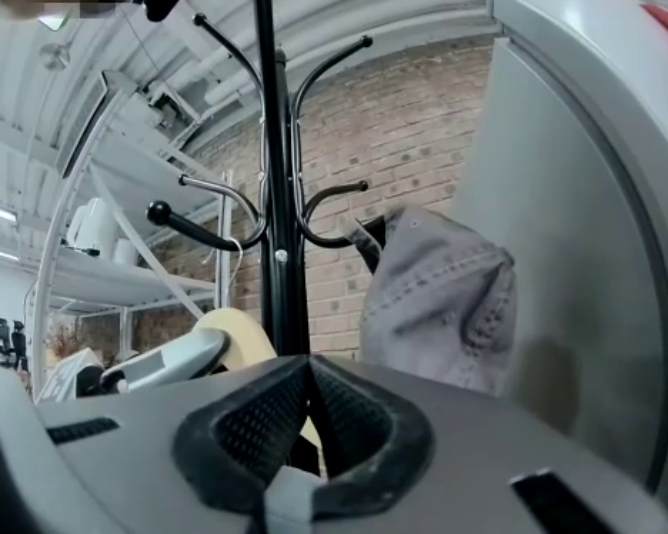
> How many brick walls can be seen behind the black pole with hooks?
There is one brick wall behind the pole.
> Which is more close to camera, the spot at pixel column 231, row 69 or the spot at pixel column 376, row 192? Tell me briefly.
The spot at pixel column 376, row 192, by the look of it.
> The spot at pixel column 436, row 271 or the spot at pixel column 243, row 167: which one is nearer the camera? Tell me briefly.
The spot at pixel column 436, row 271.
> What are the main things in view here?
In view are a black coat stand, a grey fabric item, white metal shelving, a brick wall, ceiling pipes, a smooth grey panel and a gripper with dark fingers.
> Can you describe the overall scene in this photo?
A black stand with curved hooks rises in front of a brick wall, with a grey fabric item hanging on its right side. White metal shelving stands to the left under a pale ceiling with pipes, and a large smooth grey panel is on the right. A grey gripper with dark textured fingers fills the bottom of the view.
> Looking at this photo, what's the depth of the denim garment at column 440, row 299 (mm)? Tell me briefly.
Approximately 128 millimetres.
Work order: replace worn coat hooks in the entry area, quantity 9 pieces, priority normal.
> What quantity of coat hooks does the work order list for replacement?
9 pieces
